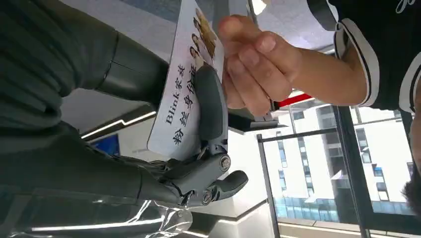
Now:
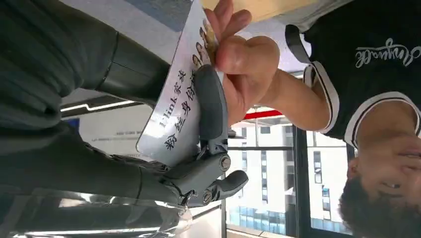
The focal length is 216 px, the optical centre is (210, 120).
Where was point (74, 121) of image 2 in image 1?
[114, 137]
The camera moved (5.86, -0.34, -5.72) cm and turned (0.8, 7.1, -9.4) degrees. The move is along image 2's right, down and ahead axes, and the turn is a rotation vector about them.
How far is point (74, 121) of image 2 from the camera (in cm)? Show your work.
Same point in image 1: (114, 137)
Lens distortion: small
Corrected for the turn = (114, 137) rotated by (-0.8, -7.1, 9.4) degrees = (78, 122)
Shift in x = 78 - 74 = 4 px, too small to triangulate
Estimated depth ≈ 488.9 cm
